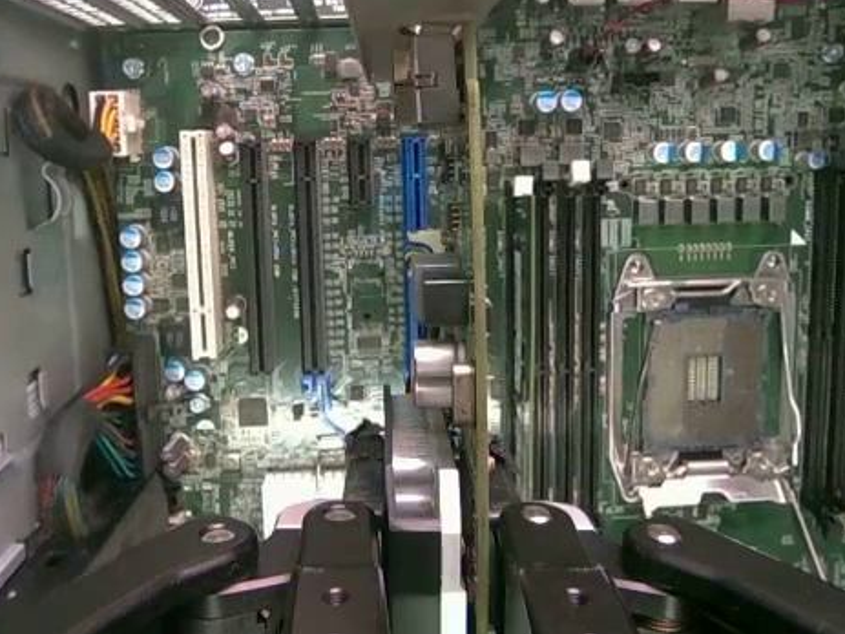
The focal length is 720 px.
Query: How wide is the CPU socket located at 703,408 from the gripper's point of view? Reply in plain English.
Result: In reality, the CPU socket located at 703,408 is 76 millimetres wide.
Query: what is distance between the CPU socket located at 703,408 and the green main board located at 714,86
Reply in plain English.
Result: Between the CPU socket located at 703,408 and the green main board located at 714,86, the distance is 128 millimetres.
